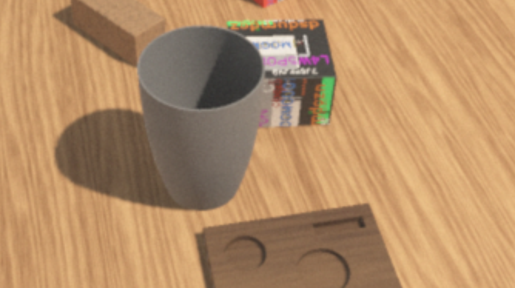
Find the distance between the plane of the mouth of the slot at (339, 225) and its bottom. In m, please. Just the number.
0.005
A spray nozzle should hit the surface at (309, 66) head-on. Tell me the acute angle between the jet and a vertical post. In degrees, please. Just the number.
0
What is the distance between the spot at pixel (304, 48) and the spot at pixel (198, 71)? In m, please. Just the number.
0.088
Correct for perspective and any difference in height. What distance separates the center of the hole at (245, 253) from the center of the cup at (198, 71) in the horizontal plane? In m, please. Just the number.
0.068
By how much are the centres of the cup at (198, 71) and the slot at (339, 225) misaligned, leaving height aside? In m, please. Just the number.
0.095
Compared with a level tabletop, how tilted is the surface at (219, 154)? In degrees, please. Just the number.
86
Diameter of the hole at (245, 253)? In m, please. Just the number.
0.025
